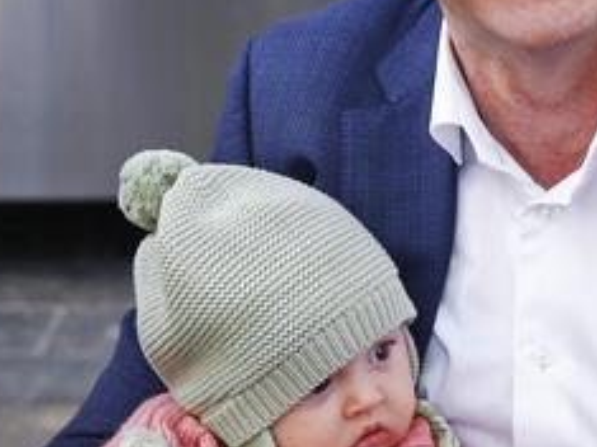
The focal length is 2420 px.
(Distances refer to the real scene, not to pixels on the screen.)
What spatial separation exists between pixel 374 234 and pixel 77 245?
3.43 meters

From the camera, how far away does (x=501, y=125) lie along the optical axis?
2301 mm

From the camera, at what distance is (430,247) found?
2.28m

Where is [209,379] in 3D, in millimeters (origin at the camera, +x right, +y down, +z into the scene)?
(-78, 138, 2152)

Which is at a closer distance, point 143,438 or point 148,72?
point 143,438

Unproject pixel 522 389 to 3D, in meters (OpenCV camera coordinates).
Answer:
(0.21, 0.15, 2.24)

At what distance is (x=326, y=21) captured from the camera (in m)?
2.47

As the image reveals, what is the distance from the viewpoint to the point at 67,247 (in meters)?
5.67

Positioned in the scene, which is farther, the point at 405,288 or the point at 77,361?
the point at 77,361

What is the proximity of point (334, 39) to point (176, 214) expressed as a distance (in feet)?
1.09

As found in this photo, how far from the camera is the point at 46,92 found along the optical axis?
207 inches

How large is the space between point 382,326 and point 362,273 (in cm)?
5

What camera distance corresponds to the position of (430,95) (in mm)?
2340

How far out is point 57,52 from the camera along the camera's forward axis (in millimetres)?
5218

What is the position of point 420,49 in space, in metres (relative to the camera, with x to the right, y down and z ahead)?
(0.12, -0.17, 2.39)

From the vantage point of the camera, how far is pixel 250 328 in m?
2.12

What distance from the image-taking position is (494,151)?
2277 millimetres

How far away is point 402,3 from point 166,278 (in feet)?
1.53

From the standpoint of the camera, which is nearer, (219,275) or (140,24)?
(219,275)

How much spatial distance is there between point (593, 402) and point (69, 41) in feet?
10.3

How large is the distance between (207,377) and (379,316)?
16cm
